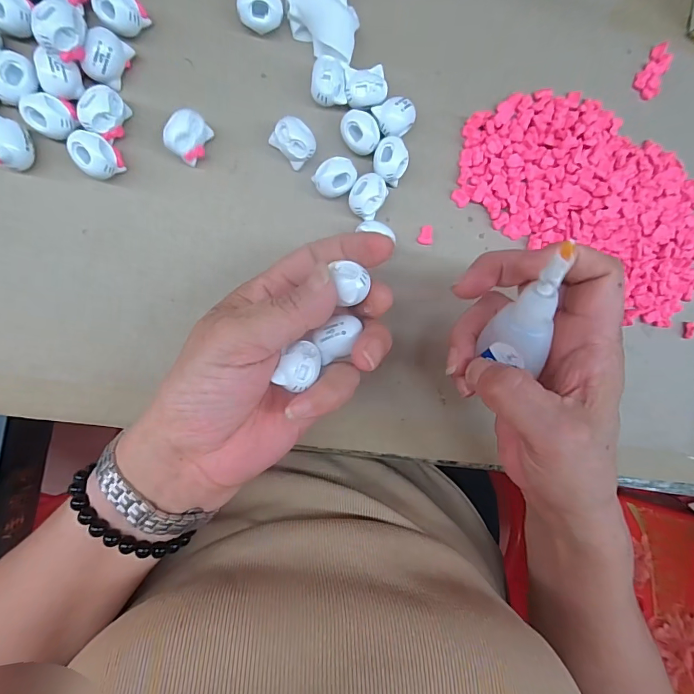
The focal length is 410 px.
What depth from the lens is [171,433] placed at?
0.179 m

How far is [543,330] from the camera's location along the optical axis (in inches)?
7.37

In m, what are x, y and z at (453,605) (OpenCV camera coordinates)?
(0.056, 0.136, 0.215)

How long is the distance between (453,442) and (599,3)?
32.1 centimetres

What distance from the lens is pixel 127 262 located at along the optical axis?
24.6 cm

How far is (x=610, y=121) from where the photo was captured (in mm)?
276

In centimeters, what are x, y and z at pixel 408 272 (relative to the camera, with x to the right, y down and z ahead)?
(4.0, -5.0, 27.1)

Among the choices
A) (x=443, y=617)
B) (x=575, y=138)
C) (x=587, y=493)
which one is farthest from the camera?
(x=575, y=138)

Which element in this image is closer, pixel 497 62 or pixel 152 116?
pixel 152 116

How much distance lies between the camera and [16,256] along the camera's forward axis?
0.236 metres

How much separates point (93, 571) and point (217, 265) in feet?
0.581

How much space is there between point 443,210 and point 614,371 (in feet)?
0.480

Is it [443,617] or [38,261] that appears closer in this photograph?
[443,617]

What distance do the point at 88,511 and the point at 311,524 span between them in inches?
4.75

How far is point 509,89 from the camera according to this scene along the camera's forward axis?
271mm

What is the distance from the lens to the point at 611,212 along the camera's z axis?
0.266 metres

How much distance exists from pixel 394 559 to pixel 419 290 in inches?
6.59

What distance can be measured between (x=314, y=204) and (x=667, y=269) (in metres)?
0.244

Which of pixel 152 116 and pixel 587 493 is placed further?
pixel 152 116

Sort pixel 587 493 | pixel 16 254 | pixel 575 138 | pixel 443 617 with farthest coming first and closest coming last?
pixel 575 138, pixel 16 254, pixel 443 617, pixel 587 493

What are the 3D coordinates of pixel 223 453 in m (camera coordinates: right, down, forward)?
(-0.057, 0.050, 0.190)

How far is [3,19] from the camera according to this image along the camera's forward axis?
8.60 inches

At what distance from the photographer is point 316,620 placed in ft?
0.642
